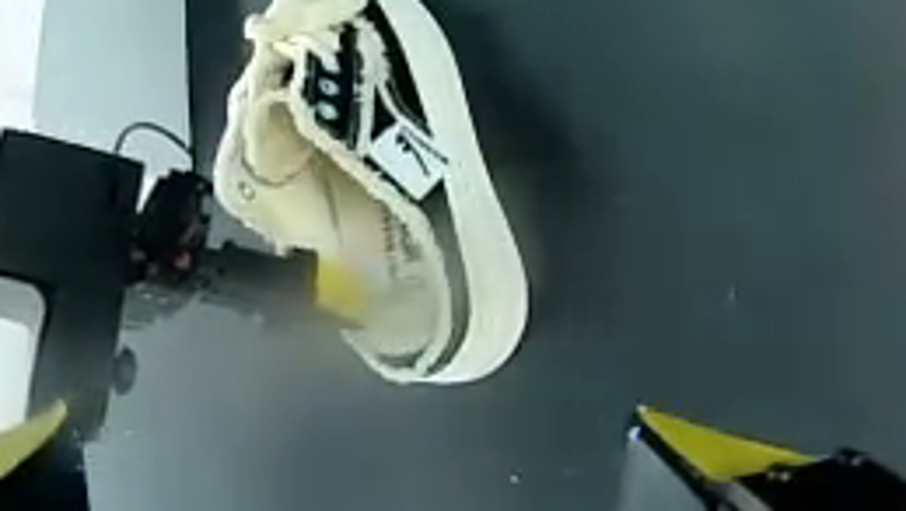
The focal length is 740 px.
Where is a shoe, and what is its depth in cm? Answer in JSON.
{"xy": [348, 159], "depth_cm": 32.4}
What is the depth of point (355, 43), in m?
0.36
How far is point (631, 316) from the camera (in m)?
0.29
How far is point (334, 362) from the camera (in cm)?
41.8
